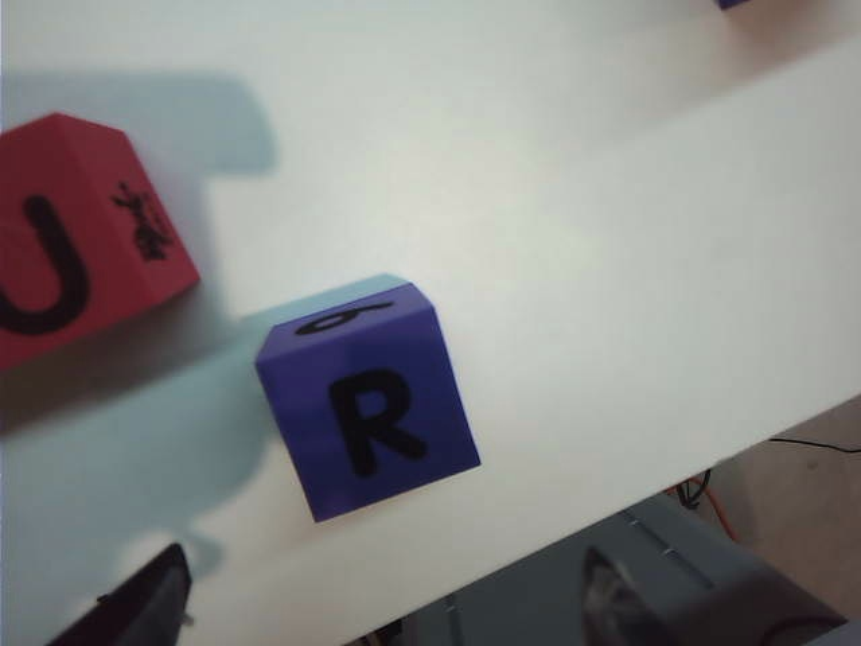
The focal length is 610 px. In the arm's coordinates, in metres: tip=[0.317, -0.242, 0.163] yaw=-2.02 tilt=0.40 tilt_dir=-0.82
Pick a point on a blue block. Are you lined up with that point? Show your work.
Blue block: pixel (357, 377)
Spot straight below the gripper: (367, 423)
Error right in the picture ≈ -0.002 m
Error up in the picture ≈ 0.013 m
Picture right, in the arm's axes = (cos(yaw), sin(yaw)) = (cos(-2.02), sin(-2.02)) = (-0.434, -0.901)
Picture up, in the arm's axes = (-sin(yaw), cos(yaw)) = (0.901, -0.434)
Move = error right * picture right + error up * picture up = -0.002 * (-0.434, -0.901) + 0.013 * (0.901, -0.434) = (0.013, -0.004) m
Target = tip + move = (0.317, -0.242) + (0.013, -0.004) = (0.330, -0.246) m
Length of the move = sqrt(0.013^2 + (-0.004)^2) = 0.014 m
Lined up (within 0.02 m)? 0.014 < 0.02, so yes
